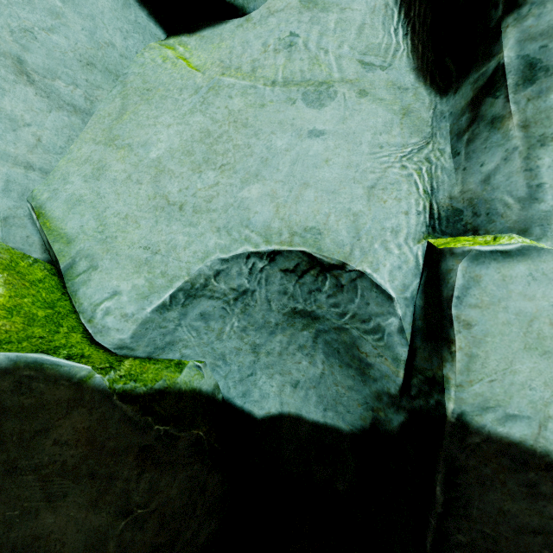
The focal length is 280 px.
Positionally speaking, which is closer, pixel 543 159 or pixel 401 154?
pixel 543 159

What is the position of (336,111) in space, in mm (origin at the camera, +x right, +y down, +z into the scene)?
(268, -738, 1232)

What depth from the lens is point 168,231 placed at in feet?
4.02

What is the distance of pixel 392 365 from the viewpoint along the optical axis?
3.79ft

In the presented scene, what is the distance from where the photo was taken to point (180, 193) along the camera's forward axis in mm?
1261

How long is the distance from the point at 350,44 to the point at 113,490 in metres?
2.20

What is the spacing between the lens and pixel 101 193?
51.3 inches

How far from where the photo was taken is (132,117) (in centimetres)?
139

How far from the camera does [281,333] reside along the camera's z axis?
143cm

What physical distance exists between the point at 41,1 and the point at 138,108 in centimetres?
56

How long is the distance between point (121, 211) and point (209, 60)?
3.12 ft

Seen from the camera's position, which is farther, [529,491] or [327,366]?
[327,366]

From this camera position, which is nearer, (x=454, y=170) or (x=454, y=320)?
(x=454, y=320)

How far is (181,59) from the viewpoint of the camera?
1493 millimetres

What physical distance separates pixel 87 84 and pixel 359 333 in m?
1.81

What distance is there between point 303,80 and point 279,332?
1.23 meters

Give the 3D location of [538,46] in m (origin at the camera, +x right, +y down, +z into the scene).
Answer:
(0.85, -0.75, 0.90)

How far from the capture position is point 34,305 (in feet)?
4.02

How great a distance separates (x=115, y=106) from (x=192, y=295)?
108cm

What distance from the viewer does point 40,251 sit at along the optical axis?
1.41 metres

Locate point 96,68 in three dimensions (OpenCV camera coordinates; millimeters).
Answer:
(-919, -1060, 1410)
